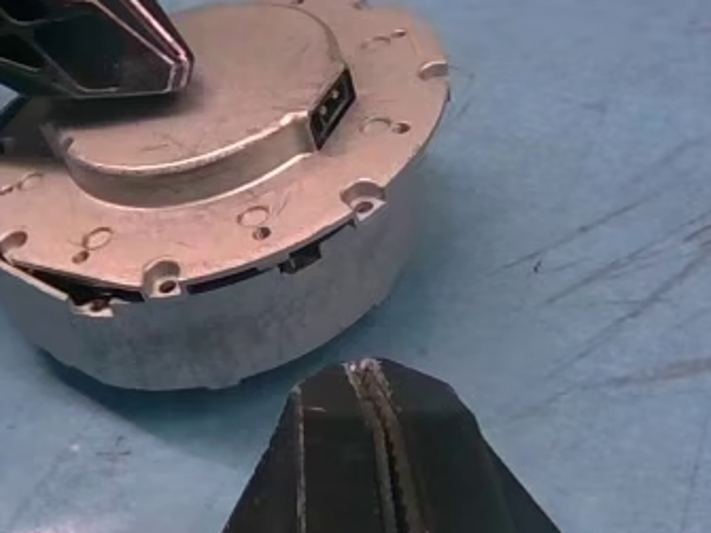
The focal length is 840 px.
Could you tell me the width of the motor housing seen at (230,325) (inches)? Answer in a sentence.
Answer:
From the image, the width of the motor housing seen at (230,325) is estimated at 2.1 inches.
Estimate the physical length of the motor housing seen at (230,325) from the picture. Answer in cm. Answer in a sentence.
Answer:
The span of the motor housing seen at (230,325) along its longest direction is 9.6 centimeters.
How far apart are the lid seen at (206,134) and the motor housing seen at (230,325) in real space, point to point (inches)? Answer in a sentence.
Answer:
In the real scene, the lid seen at (206,134) and the motor housing seen at (230,325) are separated by 1.3 inches, point to point.
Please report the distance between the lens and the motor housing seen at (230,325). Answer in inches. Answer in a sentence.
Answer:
The motor housing seen at (230,325) sits 5.6 inches from the camera.
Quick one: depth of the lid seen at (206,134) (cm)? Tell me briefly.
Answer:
The lid seen at (206,134) sits 14.6 centimeters from the camera.
